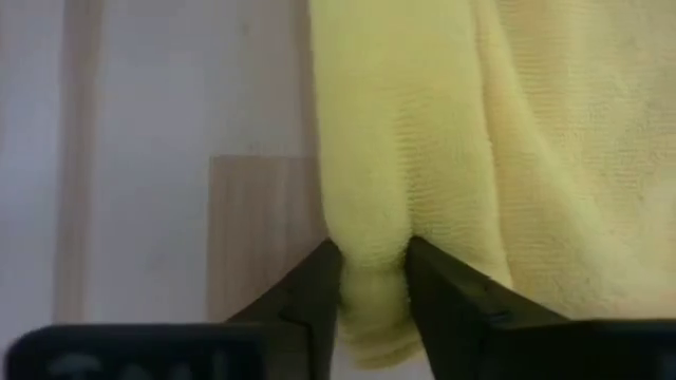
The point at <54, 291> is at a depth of 9 cm.
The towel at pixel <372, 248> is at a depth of 9 cm.
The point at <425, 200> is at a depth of 9 cm.
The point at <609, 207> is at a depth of 10 cm.
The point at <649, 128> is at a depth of 11 cm.
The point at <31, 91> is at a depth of 9 cm.
